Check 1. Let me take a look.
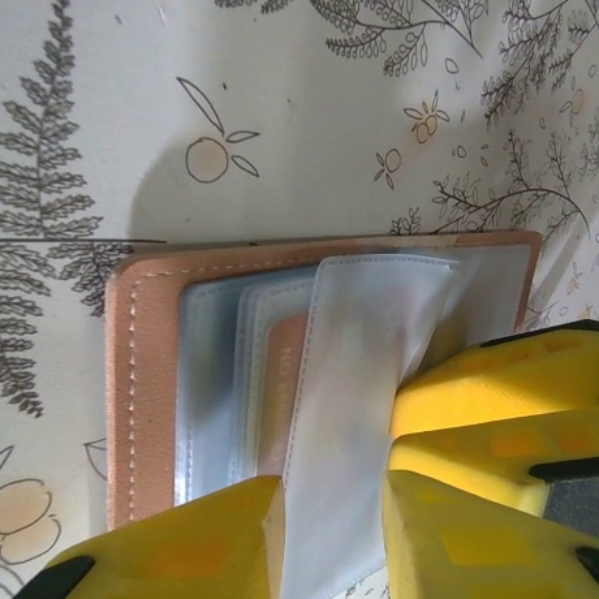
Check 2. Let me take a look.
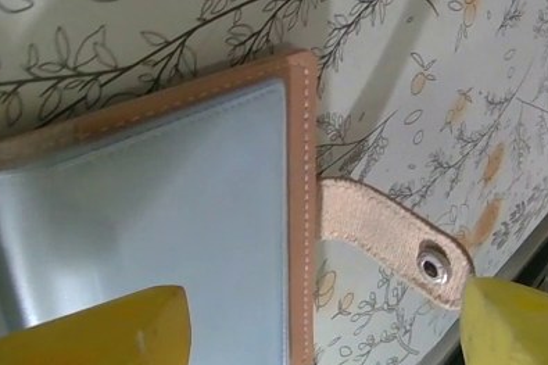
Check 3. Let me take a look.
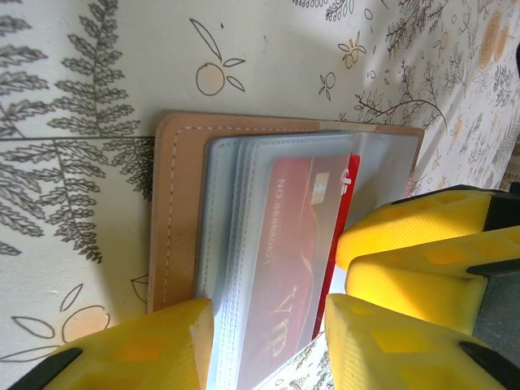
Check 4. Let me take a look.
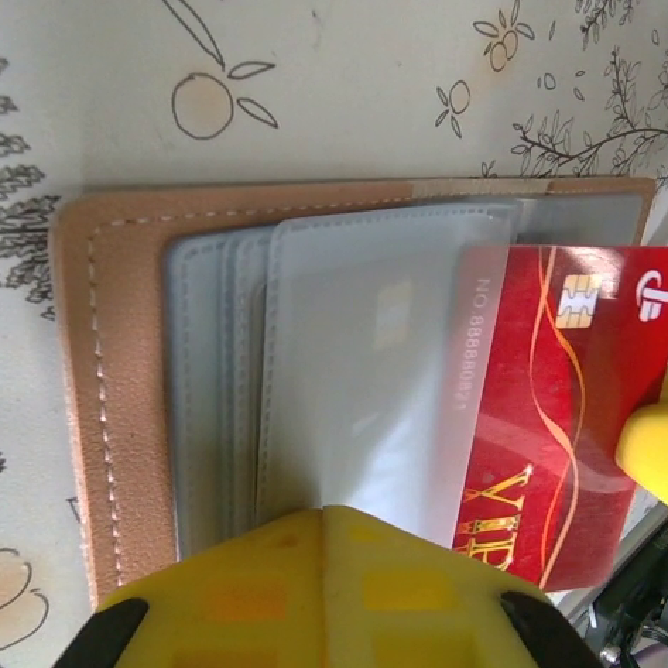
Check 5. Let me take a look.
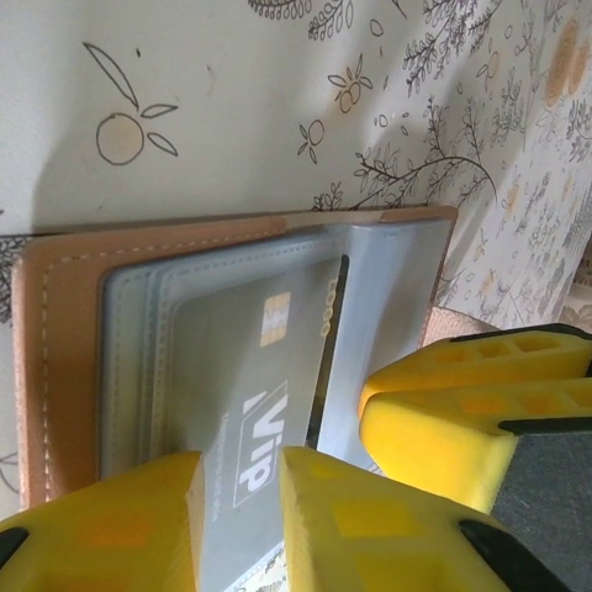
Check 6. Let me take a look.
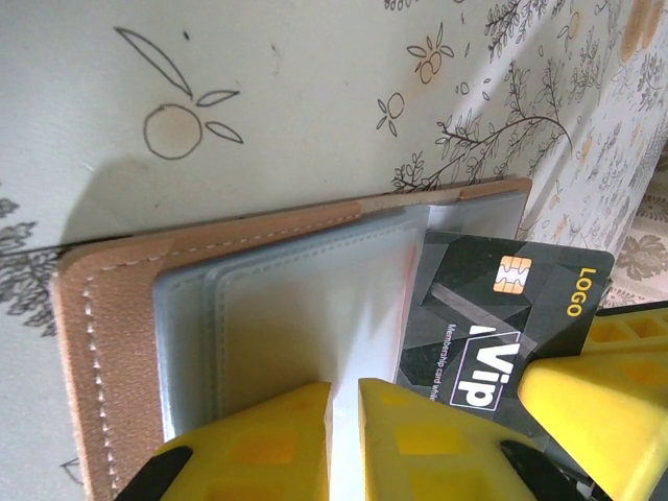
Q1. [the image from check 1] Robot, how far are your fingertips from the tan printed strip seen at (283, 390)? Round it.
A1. Close to 3 cm.

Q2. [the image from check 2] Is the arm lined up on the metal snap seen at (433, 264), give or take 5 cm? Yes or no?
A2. yes

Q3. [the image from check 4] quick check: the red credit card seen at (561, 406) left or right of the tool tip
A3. Right, I think.

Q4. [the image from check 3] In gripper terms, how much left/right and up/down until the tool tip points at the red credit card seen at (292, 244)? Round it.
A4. 1 cm right and 1 cm up.

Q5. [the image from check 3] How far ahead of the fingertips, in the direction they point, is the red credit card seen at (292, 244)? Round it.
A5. 2 cm ahead.

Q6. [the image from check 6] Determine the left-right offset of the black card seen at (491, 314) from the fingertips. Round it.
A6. For the black card seen at (491, 314): 4 cm right.

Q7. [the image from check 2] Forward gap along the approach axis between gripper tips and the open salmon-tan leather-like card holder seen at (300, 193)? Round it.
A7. 5 cm forward.

